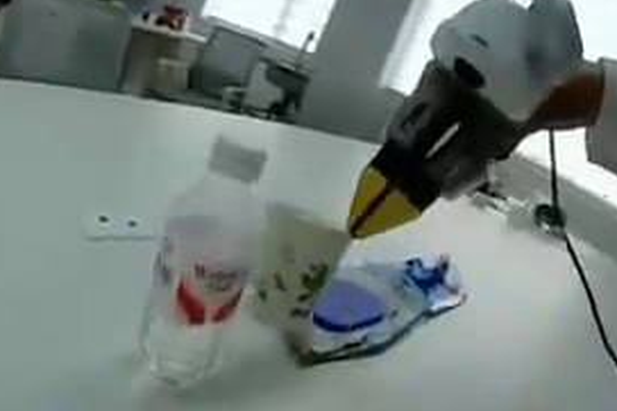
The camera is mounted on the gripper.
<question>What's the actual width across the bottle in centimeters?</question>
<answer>5.8</answer>
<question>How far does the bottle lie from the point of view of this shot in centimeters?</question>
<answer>26.9</answer>
